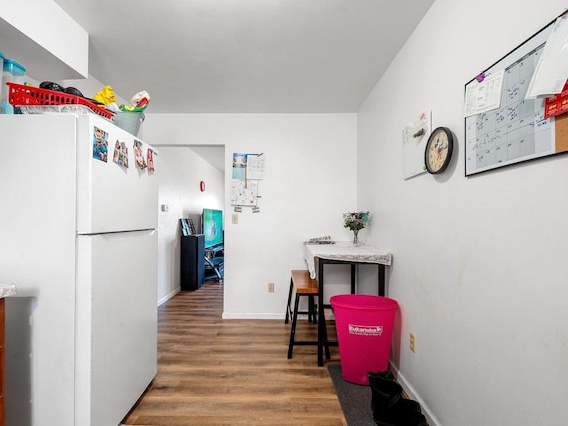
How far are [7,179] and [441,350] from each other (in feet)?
7.30

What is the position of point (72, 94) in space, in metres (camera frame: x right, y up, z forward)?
(-1.04, 0.58, 1.49)

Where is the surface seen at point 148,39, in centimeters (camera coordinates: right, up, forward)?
(-92, 118, 208)

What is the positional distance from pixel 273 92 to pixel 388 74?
41.7 inches

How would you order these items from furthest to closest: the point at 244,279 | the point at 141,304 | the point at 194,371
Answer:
the point at 244,279 → the point at 194,371 → the point at 141,304

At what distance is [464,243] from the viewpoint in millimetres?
1433

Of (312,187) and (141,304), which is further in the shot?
(312,187)

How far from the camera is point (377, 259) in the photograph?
2353 millimetres

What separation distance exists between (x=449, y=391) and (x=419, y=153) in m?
1.31

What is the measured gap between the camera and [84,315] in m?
1.36

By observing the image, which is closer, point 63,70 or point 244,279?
point 63,70

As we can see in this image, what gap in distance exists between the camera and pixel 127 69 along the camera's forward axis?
2.48 meters

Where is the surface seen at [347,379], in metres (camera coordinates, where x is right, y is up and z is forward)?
(0.44, -1.16, 2.15)

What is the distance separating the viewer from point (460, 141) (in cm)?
150

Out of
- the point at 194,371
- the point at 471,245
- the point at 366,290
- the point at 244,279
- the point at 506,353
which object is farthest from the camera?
the point at 244,279

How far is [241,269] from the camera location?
354 centimetres

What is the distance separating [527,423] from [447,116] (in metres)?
1.34

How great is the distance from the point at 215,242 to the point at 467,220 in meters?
5.24

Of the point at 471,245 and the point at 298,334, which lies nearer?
the point at 471,245

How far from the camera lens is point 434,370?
1.70 m

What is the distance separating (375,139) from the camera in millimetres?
2860

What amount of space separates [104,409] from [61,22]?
2110mm

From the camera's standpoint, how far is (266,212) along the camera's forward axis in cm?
354
